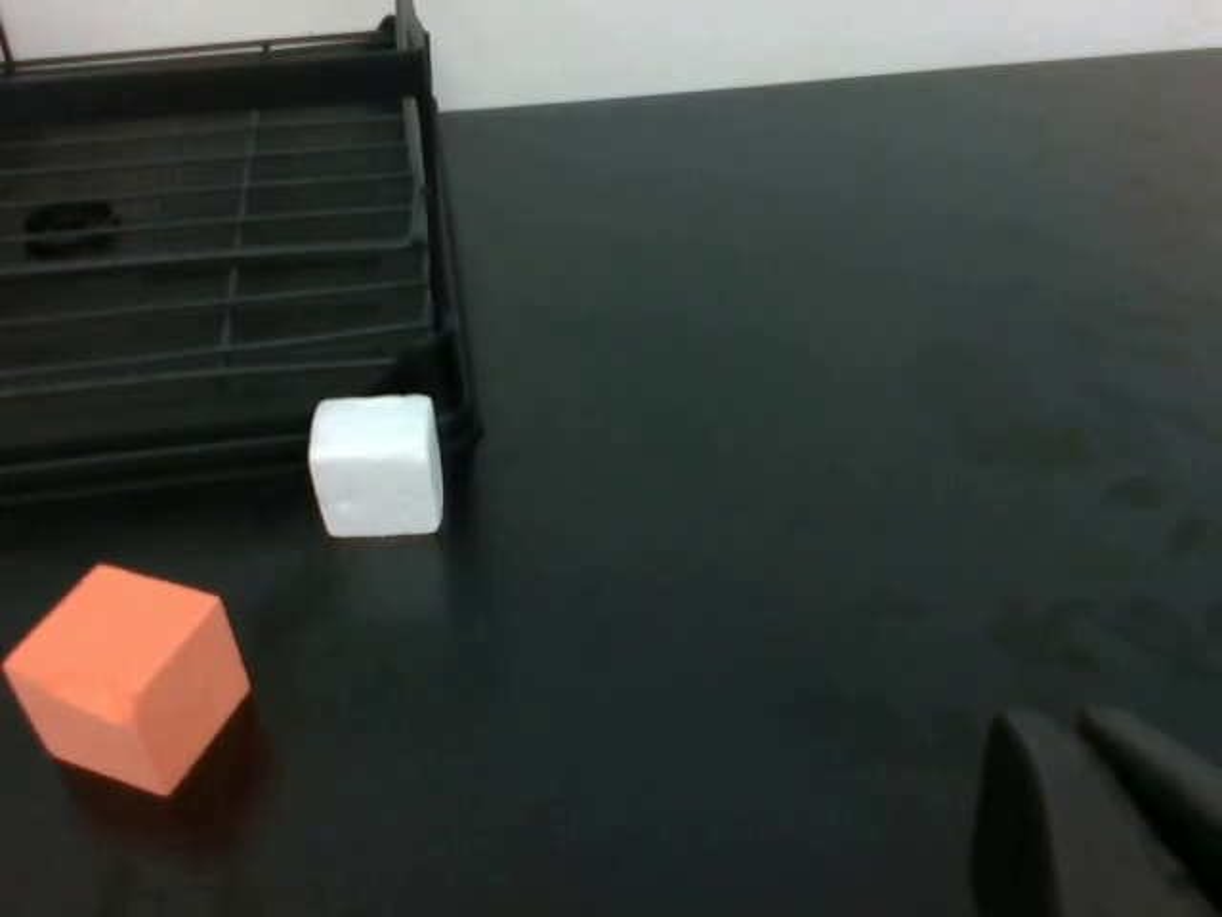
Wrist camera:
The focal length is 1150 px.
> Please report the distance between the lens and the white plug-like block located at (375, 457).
37 centimetres
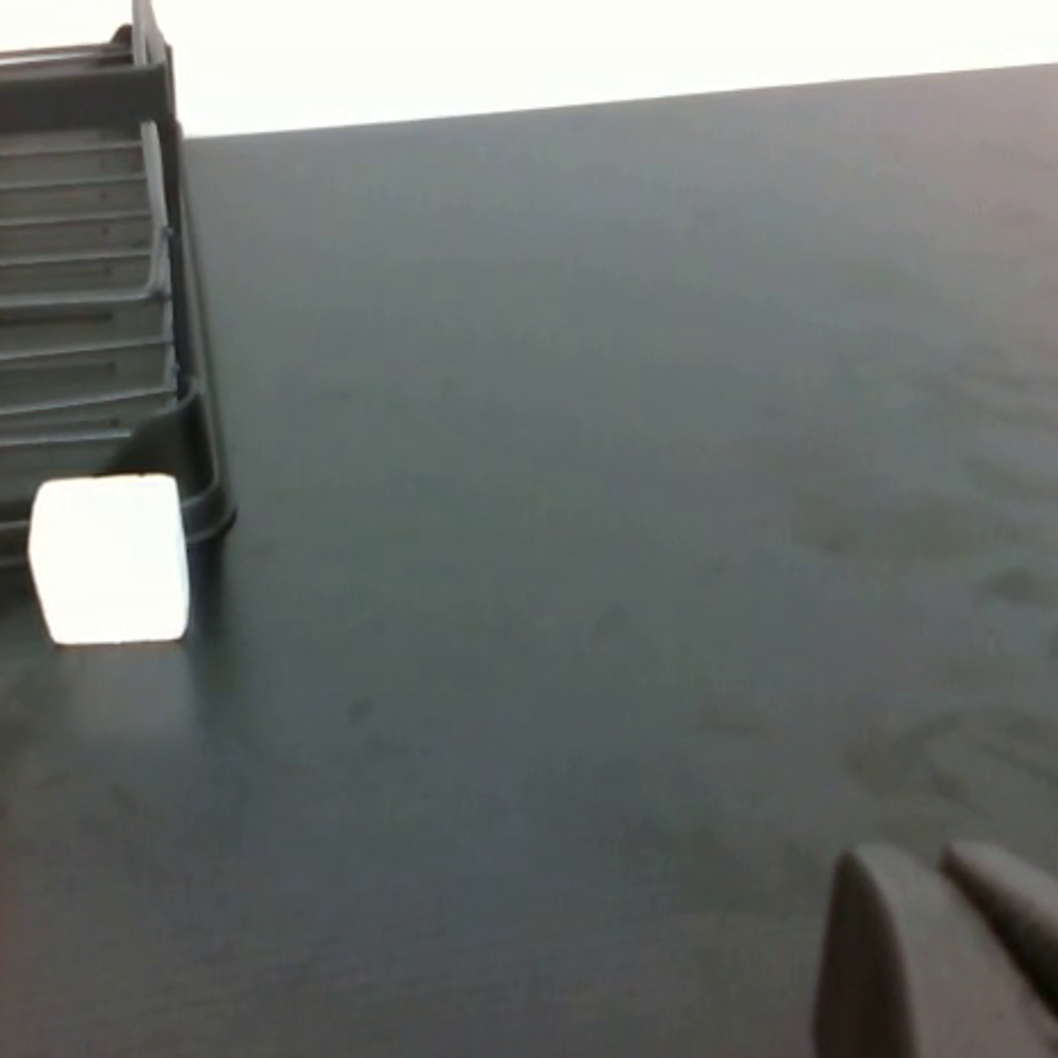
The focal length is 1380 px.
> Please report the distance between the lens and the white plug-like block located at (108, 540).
37 centimetres
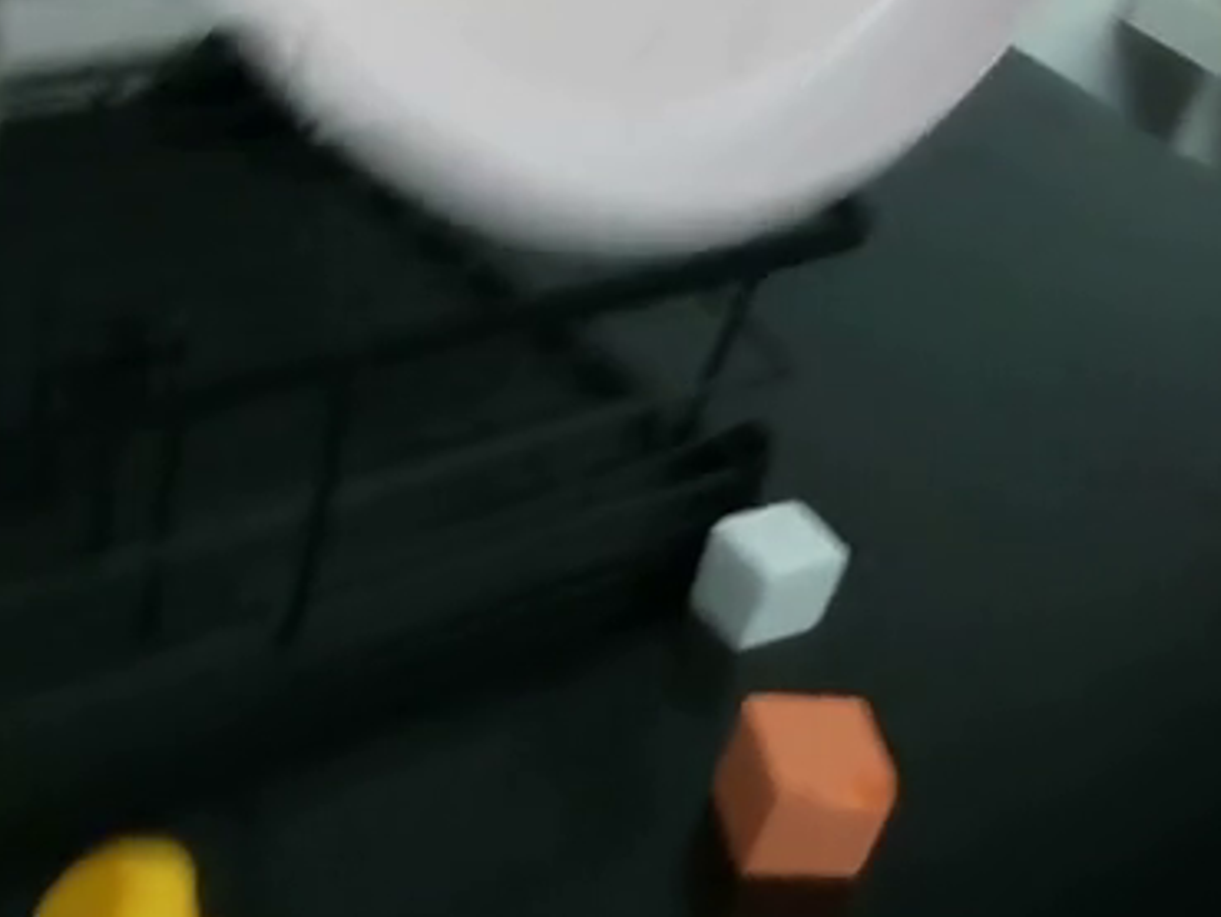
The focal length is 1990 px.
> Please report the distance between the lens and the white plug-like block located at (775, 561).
62 centimetres
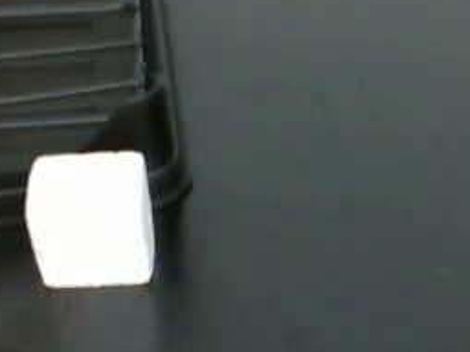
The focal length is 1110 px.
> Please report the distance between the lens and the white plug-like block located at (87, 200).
37 centimetres
